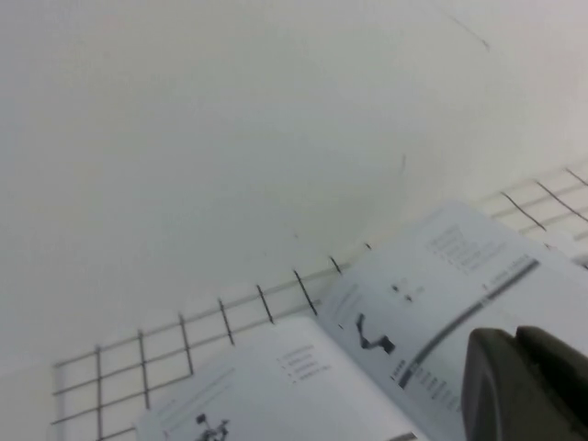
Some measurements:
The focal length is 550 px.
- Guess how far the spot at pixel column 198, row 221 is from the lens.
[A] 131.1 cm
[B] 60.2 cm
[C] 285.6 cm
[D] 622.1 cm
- [B] 60.2 cm
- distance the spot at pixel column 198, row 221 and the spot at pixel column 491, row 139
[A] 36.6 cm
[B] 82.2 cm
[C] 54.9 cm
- [A] 36.6 cm
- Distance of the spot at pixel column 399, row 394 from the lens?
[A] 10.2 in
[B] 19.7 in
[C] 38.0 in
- [B] 19.7 in
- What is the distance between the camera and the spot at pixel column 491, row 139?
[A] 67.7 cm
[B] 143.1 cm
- [A] 67.7 cm
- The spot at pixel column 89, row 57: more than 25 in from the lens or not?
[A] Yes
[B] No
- [B] No
